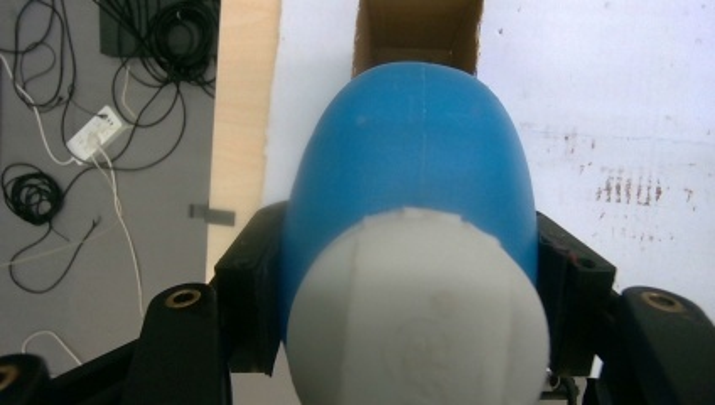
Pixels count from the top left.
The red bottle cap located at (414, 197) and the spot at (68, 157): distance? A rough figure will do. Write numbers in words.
Not visible.
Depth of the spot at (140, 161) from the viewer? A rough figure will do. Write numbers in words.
Four feet.
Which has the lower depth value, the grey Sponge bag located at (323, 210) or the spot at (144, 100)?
Not in view.
